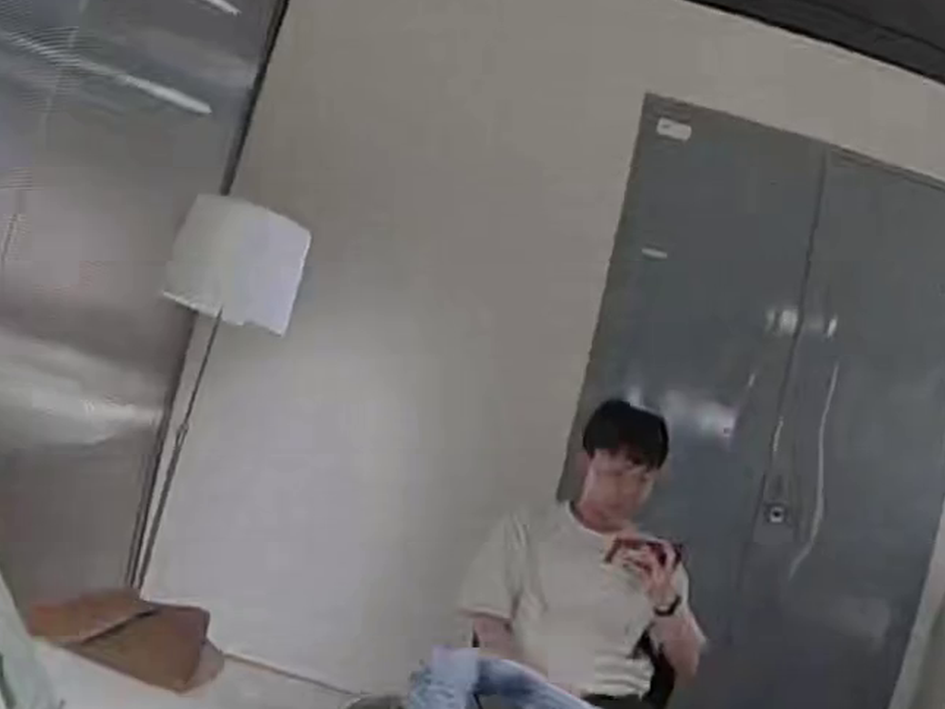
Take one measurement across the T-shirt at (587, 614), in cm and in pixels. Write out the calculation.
Real size ≈ 47.1 cm
Edges: (490, 536), (650, 665)
Apparent size = √((650 - 490)² + (665 - 536)²) = 206 px
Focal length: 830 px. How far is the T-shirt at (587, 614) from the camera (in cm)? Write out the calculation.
Distance = focal length × real size / apparent size = 830 × 47.1 / 206 = 189.8 cm
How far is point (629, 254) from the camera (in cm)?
286.7
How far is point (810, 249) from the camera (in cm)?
284.3
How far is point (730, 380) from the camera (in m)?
2.823
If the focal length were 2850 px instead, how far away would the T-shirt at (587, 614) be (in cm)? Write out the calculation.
Distance = focal length × real size / apparent size = 2850 × 47.1 / 206 = 651.6 cm
